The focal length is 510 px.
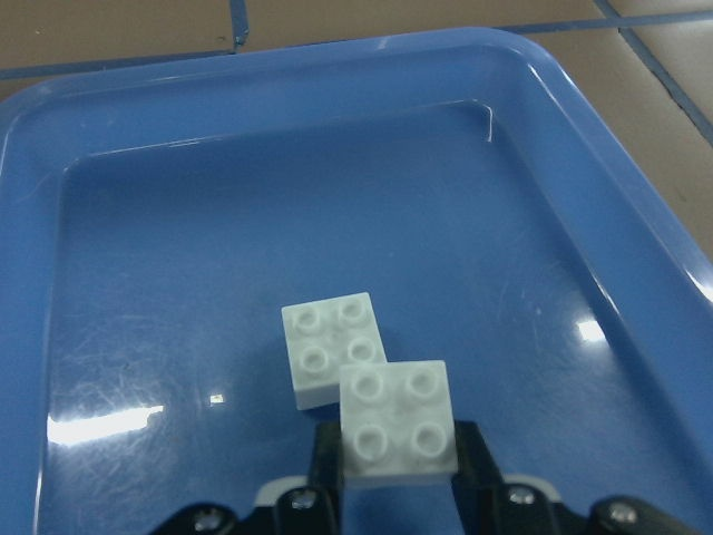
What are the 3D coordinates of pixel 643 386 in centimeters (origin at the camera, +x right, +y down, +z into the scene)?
(10.2, 4.5, 18.7)

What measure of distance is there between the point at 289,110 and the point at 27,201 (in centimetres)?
12.4

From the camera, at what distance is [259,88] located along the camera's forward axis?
24.8 centimetres

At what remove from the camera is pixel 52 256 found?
21.4 cm

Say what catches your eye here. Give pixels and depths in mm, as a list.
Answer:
- held white block (400, 420): 141 mm
- resting white block (331, 347): 172 mm

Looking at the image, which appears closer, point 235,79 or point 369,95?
point 235,79

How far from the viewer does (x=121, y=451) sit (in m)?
0.17

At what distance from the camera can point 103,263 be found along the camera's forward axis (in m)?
0.21

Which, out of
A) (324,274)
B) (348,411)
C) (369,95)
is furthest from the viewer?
(369,95)

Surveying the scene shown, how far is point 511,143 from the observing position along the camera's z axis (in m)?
0.26

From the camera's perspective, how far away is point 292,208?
9.14 inches

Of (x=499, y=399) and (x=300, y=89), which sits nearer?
(x=499, y=399)

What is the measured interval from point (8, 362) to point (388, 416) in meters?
0.14

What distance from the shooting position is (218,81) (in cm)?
24.2

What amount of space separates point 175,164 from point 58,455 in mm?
135

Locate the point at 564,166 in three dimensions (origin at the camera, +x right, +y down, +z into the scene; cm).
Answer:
(9.0, -4.4, 23.1)

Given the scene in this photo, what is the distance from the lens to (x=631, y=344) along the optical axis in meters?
0.20

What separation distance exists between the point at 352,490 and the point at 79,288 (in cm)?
14.9
